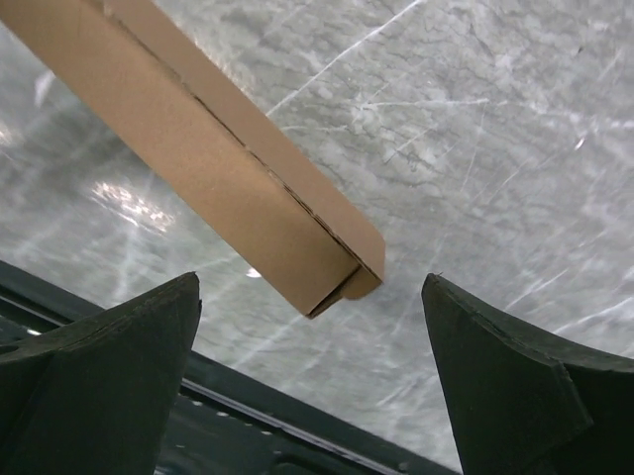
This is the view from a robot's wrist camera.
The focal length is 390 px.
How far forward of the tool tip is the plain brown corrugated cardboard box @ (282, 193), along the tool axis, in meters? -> 0.02
